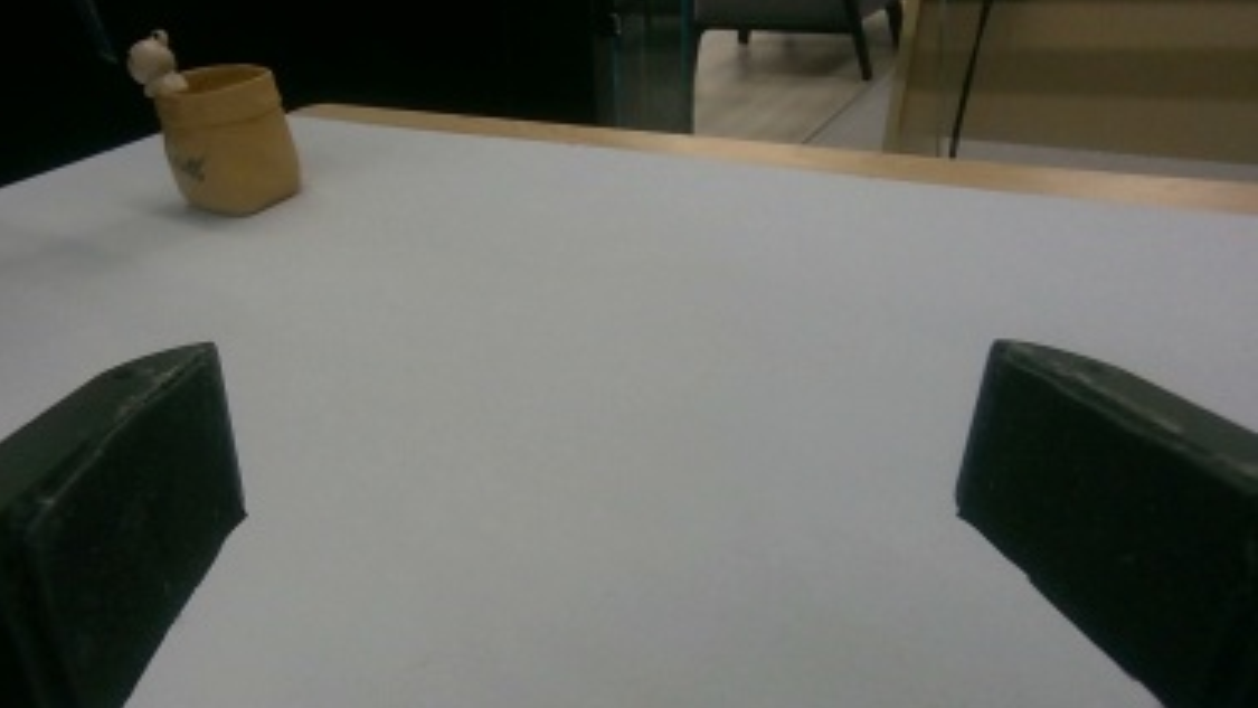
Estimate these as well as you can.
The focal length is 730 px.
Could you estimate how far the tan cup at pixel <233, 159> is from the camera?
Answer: 448 millimetres
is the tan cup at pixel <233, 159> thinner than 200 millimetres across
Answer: yes
